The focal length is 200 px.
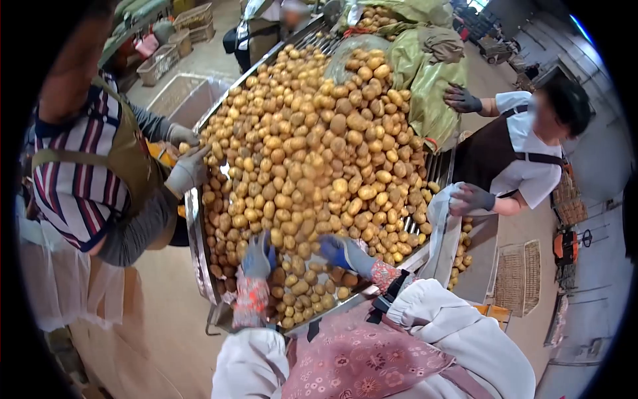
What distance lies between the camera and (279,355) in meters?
0.326

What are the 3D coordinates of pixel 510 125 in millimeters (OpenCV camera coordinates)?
(673, -317, 472)

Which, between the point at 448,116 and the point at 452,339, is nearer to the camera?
the point at 452,339

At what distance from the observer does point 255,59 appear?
30.70 inches

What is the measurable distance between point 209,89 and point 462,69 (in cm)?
125.9

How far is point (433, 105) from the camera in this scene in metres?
0.559

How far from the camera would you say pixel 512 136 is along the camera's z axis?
470mm

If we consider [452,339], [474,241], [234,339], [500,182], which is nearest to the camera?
[452,339]

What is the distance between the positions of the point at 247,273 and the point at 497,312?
54.25 inches

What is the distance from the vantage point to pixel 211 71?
63.38 inches

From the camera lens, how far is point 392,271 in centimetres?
42.5

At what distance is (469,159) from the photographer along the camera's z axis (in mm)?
726

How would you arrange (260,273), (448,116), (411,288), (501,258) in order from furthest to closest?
(501,258) > (448,116) > (260,273) > (411,288)

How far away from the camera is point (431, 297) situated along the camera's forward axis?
0.338 meters

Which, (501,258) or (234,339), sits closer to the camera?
(234,339)

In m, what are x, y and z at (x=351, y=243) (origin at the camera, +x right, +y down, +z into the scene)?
(0.056, 0.078, 0.495)

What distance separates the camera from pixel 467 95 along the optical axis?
50.6 centimetres

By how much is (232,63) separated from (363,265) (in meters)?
2.375

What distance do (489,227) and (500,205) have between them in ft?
1.234

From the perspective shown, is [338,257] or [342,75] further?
[342,75]

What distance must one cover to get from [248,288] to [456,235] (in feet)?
2.156

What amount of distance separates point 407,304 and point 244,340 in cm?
33.1

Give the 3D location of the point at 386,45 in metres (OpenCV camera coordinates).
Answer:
(0.241, -0.678, 0.606)
